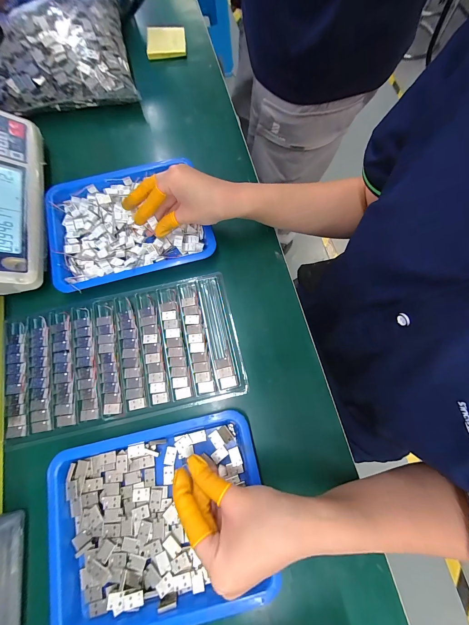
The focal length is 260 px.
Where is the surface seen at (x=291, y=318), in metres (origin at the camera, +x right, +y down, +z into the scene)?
(0.076, 0.008, 0.346)

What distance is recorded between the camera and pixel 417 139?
0.216 metres

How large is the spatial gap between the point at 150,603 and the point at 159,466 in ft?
0.389

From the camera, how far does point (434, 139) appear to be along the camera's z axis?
0.647 ft

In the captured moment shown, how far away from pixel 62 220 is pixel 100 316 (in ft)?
0.521

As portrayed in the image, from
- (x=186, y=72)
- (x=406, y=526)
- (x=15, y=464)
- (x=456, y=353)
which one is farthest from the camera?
(x=186, y=72)

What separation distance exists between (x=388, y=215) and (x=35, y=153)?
48.8 centimetres

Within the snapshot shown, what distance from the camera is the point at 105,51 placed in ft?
1.344

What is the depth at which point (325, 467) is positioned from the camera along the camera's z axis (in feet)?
1.009

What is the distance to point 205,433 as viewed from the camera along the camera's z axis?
0.301m

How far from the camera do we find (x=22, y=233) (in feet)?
1.123

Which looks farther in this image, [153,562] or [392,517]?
[153,562]

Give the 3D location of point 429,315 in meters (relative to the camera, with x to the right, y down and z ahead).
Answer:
(0.135, 0.002, 0.180)

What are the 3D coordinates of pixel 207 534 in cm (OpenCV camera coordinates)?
(-2.1, 17.4, 20.3)

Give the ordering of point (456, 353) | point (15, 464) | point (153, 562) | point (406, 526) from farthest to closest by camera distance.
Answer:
point (15, 464) > point (153, 562) > point (406, 526) > point (456, 353)

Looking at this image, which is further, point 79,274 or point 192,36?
point 192,36

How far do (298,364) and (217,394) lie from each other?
0.358ft

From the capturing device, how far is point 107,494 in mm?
280

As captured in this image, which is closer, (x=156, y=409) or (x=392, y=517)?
(x=392, y=517)

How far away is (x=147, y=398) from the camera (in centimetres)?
31.1

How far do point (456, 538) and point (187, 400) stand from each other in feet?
0.944

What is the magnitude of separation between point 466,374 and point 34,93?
0.652m

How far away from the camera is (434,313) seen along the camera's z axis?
0.576 ft
